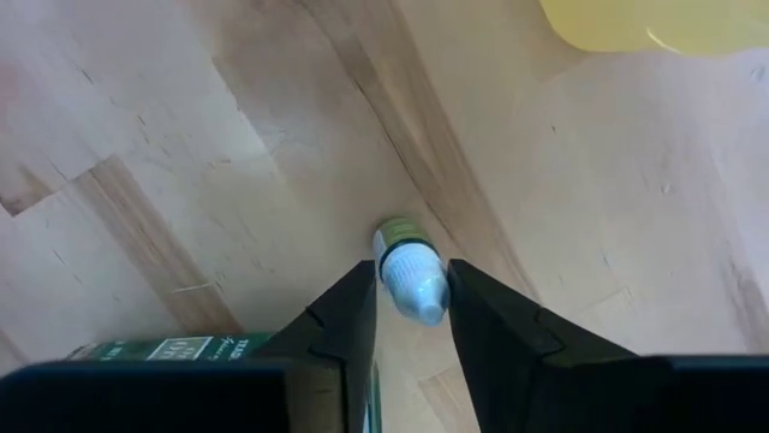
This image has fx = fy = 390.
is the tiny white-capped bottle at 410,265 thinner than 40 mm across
Yep
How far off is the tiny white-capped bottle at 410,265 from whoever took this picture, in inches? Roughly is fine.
That's 4 in.
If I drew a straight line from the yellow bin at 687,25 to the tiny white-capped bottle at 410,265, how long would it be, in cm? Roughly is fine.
About 8 cm apart.
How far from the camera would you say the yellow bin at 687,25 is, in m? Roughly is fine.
0.07 m from the camera.
